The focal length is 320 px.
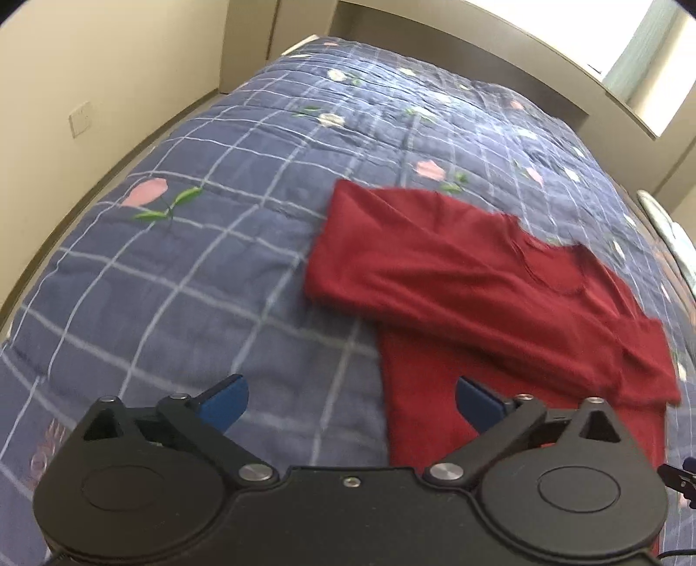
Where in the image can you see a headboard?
[479, 48]

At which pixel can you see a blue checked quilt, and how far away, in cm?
(183, 270), 22.4 cm

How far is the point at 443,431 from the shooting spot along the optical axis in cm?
19.7

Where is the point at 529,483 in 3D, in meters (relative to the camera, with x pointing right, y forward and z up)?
(0.036, 0.051, -0.038)

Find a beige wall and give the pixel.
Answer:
[87,87]

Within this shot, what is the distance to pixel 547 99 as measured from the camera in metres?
1.295

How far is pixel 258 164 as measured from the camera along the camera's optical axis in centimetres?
31.8

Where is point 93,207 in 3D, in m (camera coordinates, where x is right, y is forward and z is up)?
(-0.263, 0.241, 0.092)

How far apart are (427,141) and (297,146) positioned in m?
0.220

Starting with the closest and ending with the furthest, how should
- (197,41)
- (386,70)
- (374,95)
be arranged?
(374,95), (386,70), (197,41)

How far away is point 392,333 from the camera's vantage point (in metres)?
0.236

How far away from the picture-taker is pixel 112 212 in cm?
23.5

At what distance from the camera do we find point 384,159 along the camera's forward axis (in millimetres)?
391

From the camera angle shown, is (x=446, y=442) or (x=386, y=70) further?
(x=386, y=70)

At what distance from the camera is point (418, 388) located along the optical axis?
0.216 m

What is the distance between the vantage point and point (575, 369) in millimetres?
252

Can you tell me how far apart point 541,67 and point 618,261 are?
125.0 centimetres

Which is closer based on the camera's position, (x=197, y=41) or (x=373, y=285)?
(x=373, y=285)

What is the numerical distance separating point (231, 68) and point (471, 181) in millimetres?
1572

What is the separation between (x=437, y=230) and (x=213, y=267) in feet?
0.704
